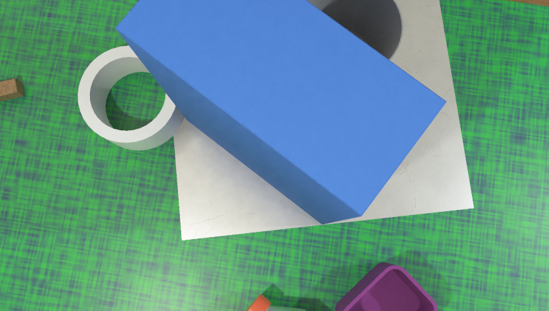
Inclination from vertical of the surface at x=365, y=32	2°
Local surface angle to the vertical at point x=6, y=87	90°
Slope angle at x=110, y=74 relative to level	90°
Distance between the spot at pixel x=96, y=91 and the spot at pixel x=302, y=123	31 centimeters
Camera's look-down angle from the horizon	81°
